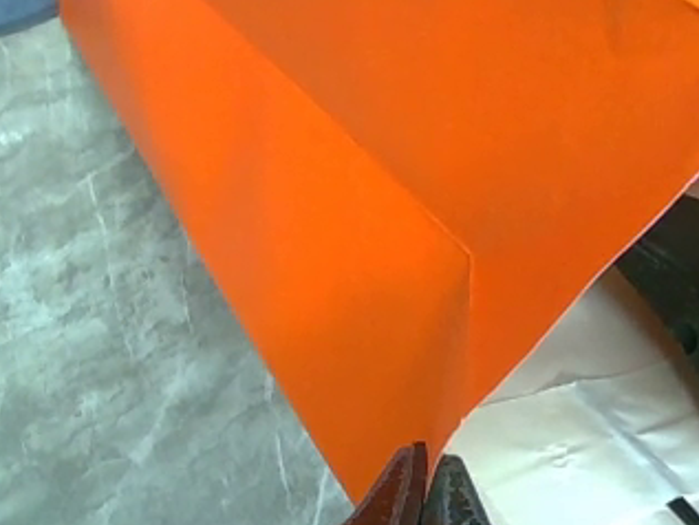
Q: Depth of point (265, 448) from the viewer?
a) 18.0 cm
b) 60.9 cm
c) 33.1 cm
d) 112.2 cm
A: c)
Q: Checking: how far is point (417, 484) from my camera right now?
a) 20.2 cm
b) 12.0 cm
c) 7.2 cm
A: b)
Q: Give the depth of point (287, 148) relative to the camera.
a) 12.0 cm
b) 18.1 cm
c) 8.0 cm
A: b)
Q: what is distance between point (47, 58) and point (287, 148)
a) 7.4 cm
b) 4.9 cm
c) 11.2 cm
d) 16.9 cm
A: d)
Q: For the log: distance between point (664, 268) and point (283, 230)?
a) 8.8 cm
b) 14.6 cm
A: a)
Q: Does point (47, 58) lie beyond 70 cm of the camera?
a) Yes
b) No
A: b)
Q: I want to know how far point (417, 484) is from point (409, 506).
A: 1.0 cm.
